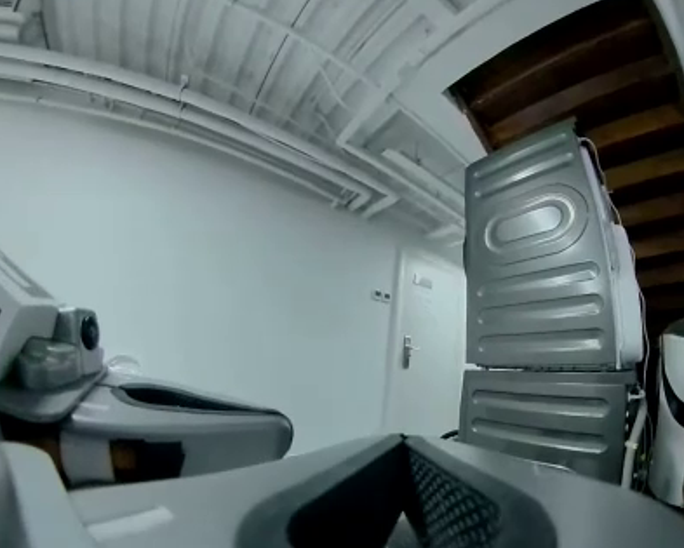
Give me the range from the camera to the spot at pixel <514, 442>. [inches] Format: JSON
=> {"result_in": 21.1}
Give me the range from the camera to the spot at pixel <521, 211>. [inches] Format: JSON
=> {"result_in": 28.6}
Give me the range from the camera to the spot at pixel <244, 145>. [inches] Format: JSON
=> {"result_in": 76.0}
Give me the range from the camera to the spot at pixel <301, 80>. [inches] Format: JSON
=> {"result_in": 65.0}
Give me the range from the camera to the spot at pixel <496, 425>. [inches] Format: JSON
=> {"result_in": 23.7}
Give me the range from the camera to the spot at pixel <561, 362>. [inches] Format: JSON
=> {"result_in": 19.7}
